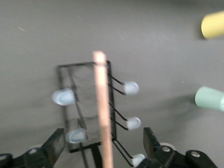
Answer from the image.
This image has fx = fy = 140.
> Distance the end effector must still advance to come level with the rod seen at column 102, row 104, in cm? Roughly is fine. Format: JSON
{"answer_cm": 7}
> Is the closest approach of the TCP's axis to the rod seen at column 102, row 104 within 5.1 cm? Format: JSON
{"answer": true}
